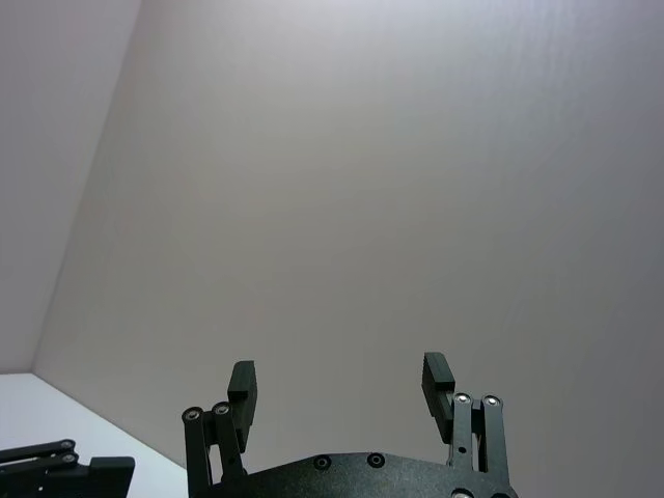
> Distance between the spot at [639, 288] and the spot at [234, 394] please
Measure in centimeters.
35.9 cm
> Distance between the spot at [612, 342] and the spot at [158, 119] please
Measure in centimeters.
70.1 cm
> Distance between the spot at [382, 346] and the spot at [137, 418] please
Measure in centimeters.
38.9 cm
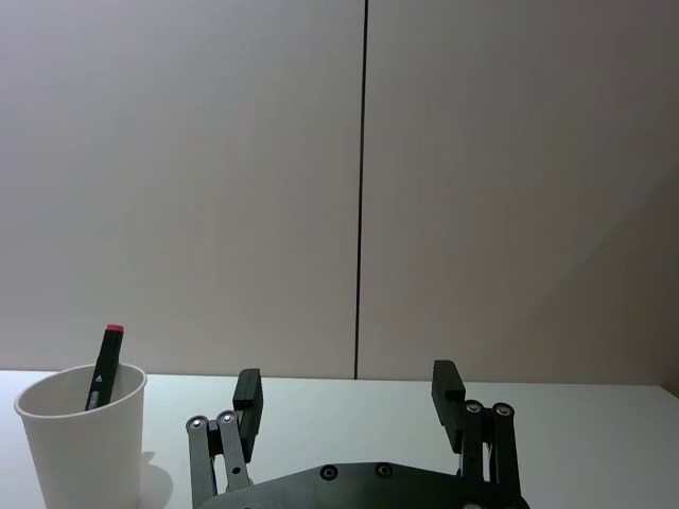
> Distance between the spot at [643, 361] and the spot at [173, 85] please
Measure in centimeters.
71.7 cm
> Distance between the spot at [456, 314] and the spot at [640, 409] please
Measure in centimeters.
25.2 cm
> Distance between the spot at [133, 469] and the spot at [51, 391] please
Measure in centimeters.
9.1 cm
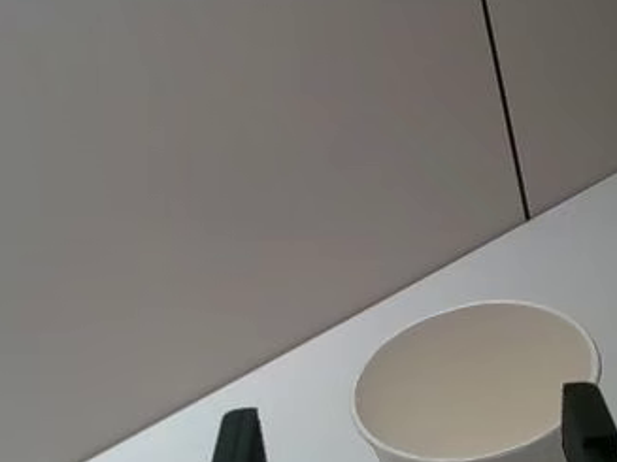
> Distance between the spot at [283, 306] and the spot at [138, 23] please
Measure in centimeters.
20.9 cm
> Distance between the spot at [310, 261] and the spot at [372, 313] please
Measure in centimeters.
5.7 cm
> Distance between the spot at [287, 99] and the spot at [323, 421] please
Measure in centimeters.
20.0 cm
